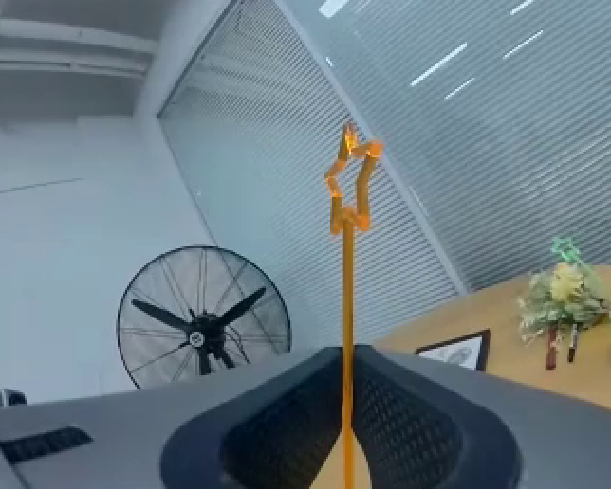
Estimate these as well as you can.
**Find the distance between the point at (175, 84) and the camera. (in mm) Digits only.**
1478

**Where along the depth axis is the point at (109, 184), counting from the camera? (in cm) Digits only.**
153.4

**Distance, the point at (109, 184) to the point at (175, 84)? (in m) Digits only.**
0.703

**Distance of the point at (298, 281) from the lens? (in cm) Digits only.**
134.4

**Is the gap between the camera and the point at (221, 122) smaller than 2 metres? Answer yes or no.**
Yes.

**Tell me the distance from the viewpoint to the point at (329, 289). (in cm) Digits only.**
125.2

